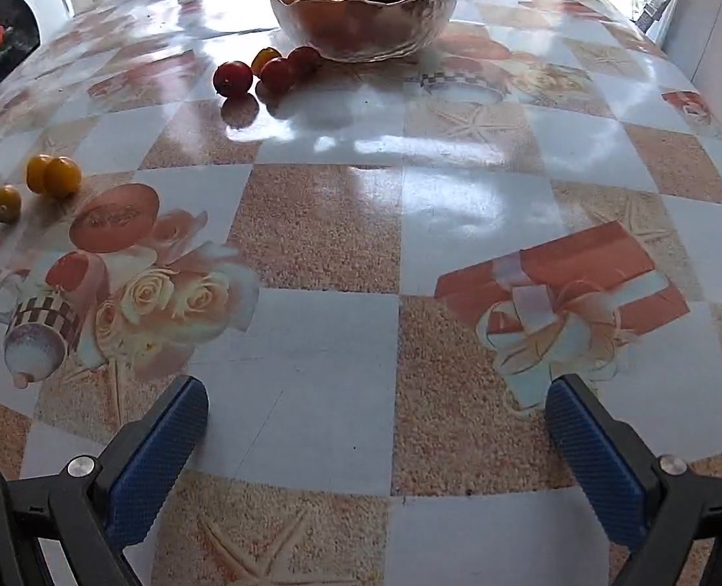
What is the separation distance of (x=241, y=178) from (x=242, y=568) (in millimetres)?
149

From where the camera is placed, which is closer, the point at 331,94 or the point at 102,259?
the point at 102,259

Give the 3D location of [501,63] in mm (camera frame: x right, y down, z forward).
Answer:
(92, -149, 221)

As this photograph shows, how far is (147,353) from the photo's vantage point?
0.12 m

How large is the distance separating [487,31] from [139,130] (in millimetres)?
257

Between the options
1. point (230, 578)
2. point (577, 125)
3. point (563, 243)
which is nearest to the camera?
point (230, 578)

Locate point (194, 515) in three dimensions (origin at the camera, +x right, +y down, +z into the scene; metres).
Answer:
(-0.049, 0.065, 0.097)

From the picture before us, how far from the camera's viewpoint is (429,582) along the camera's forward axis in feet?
0.28

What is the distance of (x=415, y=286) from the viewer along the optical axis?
0.442 ft

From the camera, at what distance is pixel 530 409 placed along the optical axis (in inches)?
4.36

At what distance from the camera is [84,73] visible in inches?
10.20

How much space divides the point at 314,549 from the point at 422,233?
112 mm

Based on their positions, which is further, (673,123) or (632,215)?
(673,123)

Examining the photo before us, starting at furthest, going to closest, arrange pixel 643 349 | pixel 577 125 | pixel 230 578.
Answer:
pixel 577 125 → pixel 643 349 → pixel 230 578

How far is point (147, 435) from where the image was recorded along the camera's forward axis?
8.0 centimetres

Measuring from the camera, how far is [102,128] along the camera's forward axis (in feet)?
0.66

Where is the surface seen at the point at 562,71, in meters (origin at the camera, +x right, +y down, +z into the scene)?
(0.136, -0.149, 0.218)

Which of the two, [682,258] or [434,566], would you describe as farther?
[682,258]

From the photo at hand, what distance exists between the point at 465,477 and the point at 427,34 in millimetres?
235

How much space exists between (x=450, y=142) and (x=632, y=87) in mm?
174

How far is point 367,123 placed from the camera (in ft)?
0.60

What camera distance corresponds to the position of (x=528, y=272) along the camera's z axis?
0.14m

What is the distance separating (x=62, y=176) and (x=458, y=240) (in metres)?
0.19
